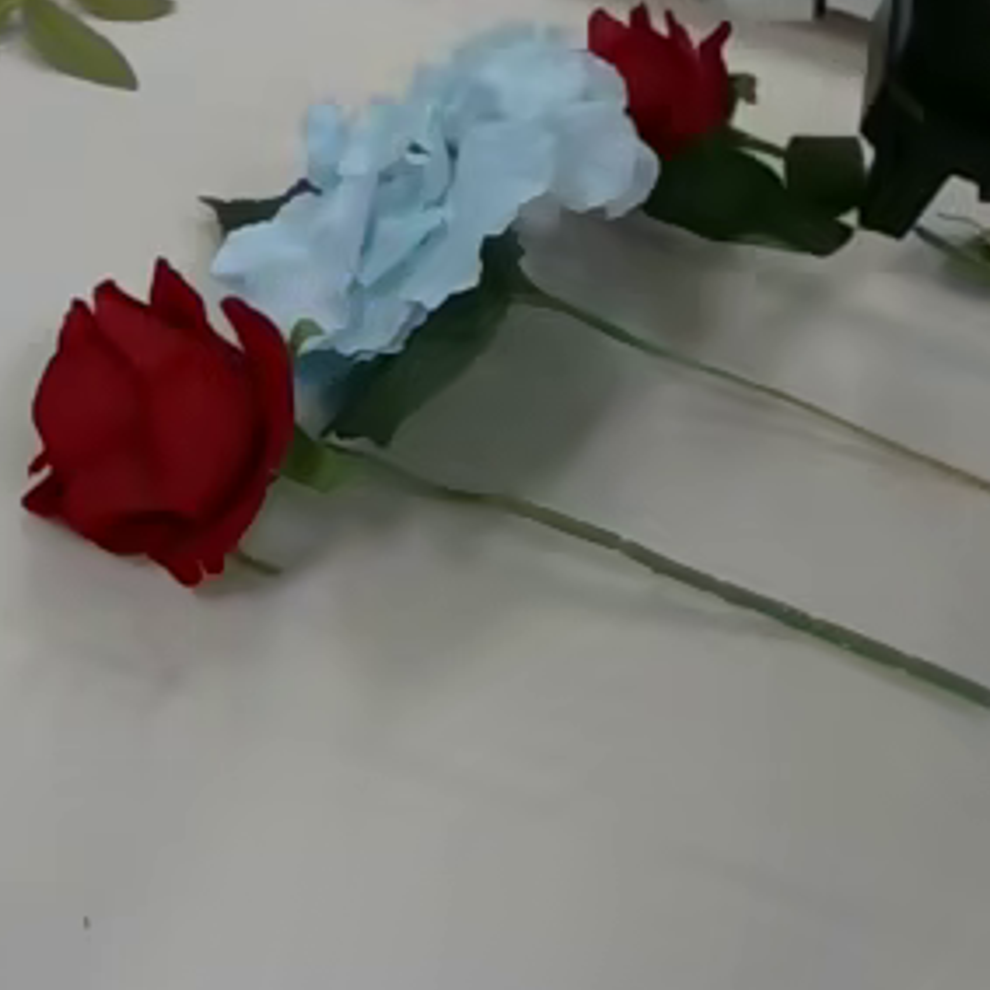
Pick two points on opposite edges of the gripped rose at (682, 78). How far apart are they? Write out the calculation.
True size ~ 5.4 cm
Edges: (641, 9), (715, 132)
Size in pixels = sqrt((715 - 641)**2 + (132 - 9)**2) = 144 px
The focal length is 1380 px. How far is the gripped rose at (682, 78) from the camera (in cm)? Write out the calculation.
Distance = focal length * true size / size in pixels = 1380 * 5.4 / 144 = 51.8 cm
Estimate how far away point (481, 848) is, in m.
0.369
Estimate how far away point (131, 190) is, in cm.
52.7
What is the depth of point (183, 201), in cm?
52.8
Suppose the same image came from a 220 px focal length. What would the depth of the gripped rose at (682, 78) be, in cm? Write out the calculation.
Distance = focal length * true size / size in pixels = 220 * 5.4 / 144 = 8.2 cm
